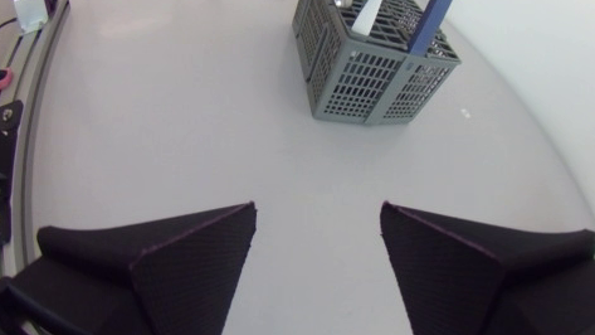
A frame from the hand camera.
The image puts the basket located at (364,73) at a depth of 276 mm.
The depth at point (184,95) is 306 mm.
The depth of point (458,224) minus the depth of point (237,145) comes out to -223 mm.
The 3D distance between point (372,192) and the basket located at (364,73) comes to 125 mm.
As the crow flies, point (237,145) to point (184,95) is 93 mm.
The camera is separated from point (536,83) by 471 mm.
